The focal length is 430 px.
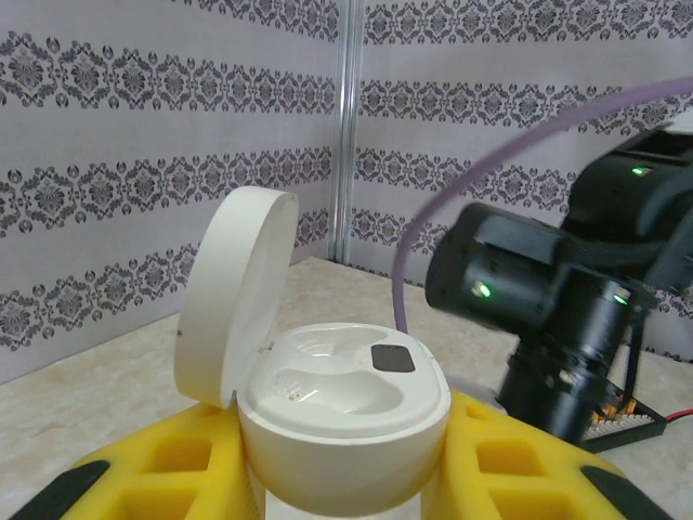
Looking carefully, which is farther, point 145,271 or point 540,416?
point 145,271

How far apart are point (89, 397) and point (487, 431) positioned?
51.7cm

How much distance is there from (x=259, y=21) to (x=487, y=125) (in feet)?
1.396

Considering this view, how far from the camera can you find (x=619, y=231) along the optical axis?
23.7 cm

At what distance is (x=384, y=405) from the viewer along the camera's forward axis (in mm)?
72

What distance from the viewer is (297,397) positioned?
0.242 feet

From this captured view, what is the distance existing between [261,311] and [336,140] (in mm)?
873

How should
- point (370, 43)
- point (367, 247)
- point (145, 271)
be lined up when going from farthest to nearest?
point (367, 247) → point (370, 43) → point (145, 271)

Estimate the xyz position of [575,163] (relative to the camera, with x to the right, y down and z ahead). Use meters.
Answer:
(0.391, -0.166, 0.698)

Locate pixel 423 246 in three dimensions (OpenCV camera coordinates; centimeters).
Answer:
(17.7, -3.6, 89.1)

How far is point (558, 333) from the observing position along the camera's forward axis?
0.847 feet

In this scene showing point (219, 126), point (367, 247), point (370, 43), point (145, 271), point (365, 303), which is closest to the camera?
point (145, 271)

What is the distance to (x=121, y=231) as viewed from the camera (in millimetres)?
566

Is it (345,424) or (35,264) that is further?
(35,264)

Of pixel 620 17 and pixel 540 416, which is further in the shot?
pixel 620 17

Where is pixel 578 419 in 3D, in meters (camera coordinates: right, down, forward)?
(0.144, 0.094, 0.254)

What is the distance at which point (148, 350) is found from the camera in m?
0.565

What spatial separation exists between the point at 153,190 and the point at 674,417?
70.8cm

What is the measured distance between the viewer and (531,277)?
244mm

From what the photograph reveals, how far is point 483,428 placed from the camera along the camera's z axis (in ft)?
0.239

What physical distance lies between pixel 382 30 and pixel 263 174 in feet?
1.203

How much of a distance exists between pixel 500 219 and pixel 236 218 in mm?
201

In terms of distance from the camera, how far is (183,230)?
648 mm
